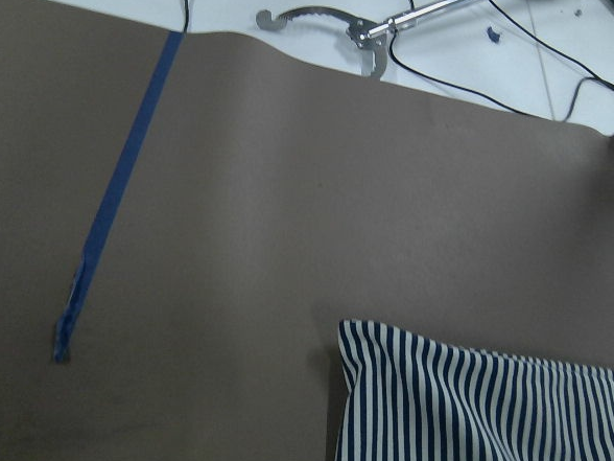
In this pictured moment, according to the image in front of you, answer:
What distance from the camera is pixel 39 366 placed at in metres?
0.231

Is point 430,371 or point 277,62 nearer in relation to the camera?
point 430,371

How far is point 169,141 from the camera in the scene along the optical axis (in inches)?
12.33

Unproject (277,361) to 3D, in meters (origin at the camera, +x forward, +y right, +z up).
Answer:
(0.256, -0.016, -0.069)

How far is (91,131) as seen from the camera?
305 millimetres

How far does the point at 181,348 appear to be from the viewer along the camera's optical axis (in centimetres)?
24.9

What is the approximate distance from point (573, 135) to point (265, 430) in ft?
1.122

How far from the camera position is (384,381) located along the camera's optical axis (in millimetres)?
256

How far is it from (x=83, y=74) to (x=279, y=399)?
9.68 inches

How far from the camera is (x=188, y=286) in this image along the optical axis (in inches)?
10.49

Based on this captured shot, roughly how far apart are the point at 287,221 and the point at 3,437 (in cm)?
17.9

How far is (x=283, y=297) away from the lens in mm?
276

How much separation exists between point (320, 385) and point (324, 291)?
0.054 m

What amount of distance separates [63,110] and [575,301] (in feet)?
1.158

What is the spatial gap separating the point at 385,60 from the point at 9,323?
0.458 metres

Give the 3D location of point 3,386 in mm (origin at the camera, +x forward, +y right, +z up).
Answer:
(223, -140, -72)

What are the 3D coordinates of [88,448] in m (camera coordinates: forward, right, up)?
(0.218, -0.099, -0.098)

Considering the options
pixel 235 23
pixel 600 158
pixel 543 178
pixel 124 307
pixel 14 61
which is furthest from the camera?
pixel 235 23

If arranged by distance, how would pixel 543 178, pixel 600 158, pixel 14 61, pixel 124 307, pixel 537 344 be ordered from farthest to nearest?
pixel 600 158
pixel 543 178
pixel 14 61
pixel 537 344
pixel 124 307

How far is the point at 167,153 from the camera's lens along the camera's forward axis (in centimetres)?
30.8

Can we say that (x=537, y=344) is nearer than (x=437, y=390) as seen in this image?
No

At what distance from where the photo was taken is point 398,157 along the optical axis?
1.144ft

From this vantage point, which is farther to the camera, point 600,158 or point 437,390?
point 600,158
